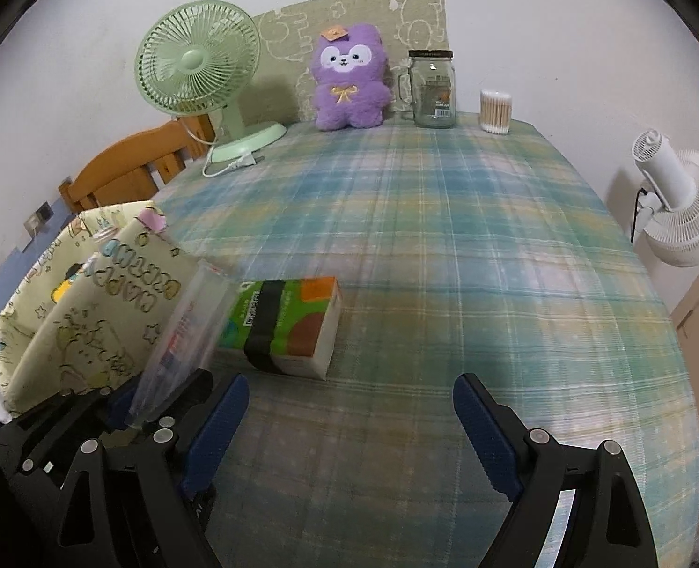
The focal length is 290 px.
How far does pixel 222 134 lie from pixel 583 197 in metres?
0.751

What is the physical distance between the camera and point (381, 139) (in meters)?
0.404

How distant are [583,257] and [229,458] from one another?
295mm

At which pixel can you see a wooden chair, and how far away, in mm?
(128,172), 679 mm

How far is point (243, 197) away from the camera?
336mm

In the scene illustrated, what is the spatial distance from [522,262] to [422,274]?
0.267 feet

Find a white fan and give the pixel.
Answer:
(680,200)

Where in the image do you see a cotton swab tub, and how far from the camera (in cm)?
(495, 111), 37.0 cm

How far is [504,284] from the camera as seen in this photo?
0.588 ft

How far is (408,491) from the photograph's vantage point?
106 millimetres

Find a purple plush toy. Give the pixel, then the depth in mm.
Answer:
(348,83), 406 mm

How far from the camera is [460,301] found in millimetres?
177

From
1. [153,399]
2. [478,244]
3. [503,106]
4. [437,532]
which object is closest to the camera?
[437,532]

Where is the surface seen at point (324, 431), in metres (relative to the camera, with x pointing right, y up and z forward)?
(-0.013, -0.075, 0.134)

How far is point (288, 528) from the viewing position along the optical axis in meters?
0.099

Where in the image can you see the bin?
(85,313)

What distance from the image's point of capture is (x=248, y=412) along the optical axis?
14.7cm

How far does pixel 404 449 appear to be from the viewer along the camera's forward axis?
122 millimetres

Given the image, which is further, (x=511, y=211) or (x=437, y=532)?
(x=511, y=211)

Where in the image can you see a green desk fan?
[202,69]

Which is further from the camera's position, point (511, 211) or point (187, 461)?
point (511, 211)

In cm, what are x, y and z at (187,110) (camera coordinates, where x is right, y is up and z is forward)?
(-27.4, 30.0, 37.0)

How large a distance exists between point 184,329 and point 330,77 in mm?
474
